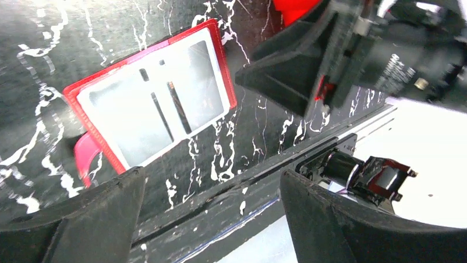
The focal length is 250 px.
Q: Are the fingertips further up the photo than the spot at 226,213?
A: Yes.
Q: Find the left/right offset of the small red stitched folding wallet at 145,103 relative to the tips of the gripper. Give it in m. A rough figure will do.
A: It comes to 0.07 m left.
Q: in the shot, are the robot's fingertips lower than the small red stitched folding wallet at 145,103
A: Yes.
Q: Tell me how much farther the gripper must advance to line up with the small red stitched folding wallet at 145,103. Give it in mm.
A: 102 mm or so.
